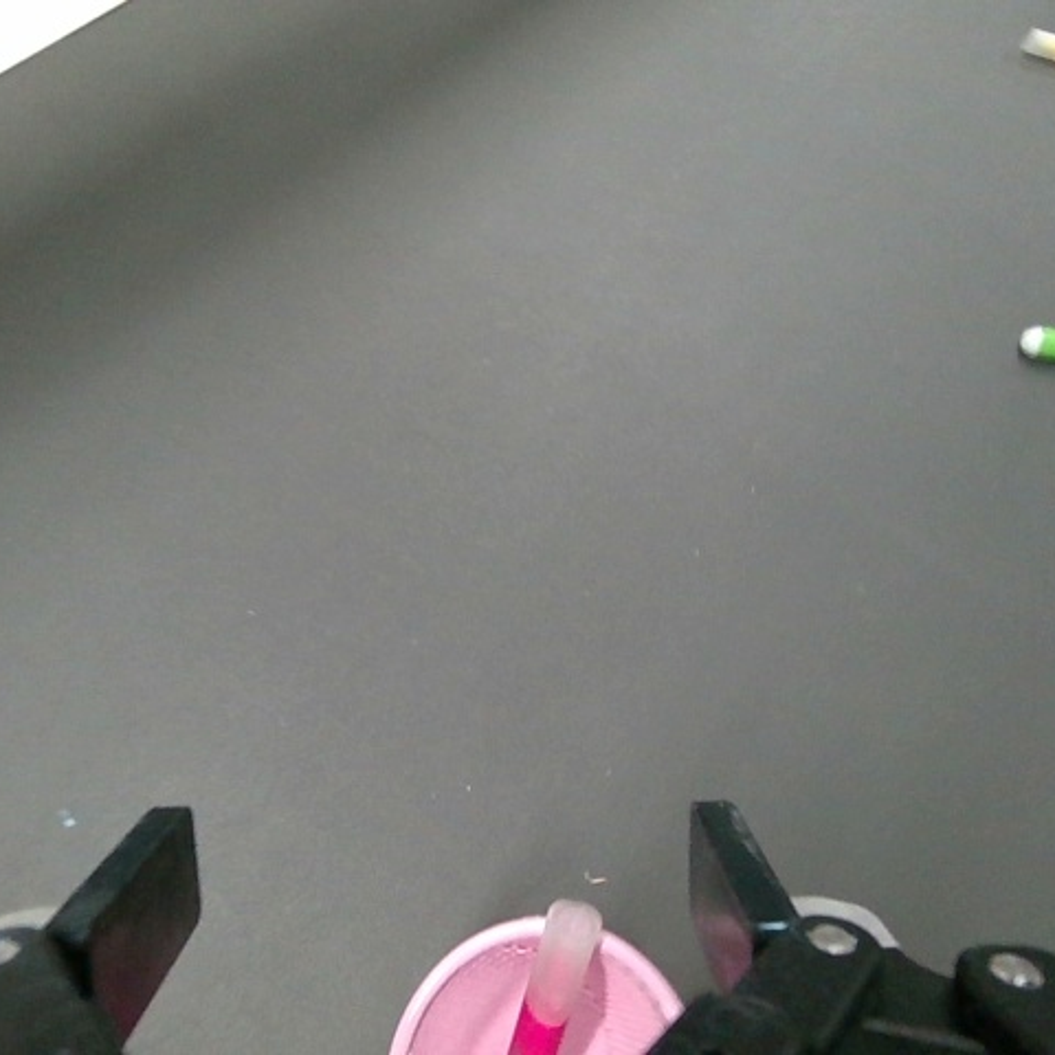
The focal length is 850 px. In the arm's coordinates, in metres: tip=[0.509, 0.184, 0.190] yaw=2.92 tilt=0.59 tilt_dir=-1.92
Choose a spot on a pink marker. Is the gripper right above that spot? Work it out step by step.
Pink marker: pixel (565, 968)
Spot straight below the gripper: (436, 926)
Gap right in the image ~ 0.042 m
Gap up in the image ~ -0.017 m
Image right, in the arm's axes = (cos(yaw), sin(yaw)) = (cos(2.92), sin(2.92)) = (-0.976, 0.220)
Image up, in the arm's axes = (-sin(yaw), cos(yaw)) = (-0.220, -0.976)
Move = gap right * image right + gap up * image up = 0.042 * (-0.976, 0.220) + (-0.017) * (-0.220, -0.976) = (-0.037, 0.026) m
Target = tip + move = (0.509, 0.184) + (-0.037, 0.026) = (0.472, 0.210) m
Length of the move = sqrt((-0.037)**2 + 0.026**2) = 0.045 m
Lined up (within 0.02 m)? 0.045 >= 0.02, so no
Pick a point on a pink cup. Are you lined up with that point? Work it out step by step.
Pink cup: pixel (475, 1005)
Spot straight below the gripper: (436, 926)
Gap right in the image ~ 0.015 m
Gap up in the image ~ -0.027 m
Image right, in the arm's axes = (cos(yaw), sin(yaw)) = (cos(2.92), sin(2.92)) = (-0.976, 0.220)
Image up, in the arm's axes = (-sin(yaw), cos(yaw)) = (-0.220, -0.976)
Move = gap right * image right + gap up * image up = 0.015 * (-0.976, 0.220) + (-0.027) * (-0.220, -0.976) = (-0.009, 0.030) m
Target = tip + move = (0.509, 0.184) + (-0.009, 0.030) = (0.500, 0.214) m
Length of the move = sqrt((-0.009)**2 + 0.030**2) = 0.031 m
Lined up (within 0.02 m)? 0.031 >= 0.02, so no
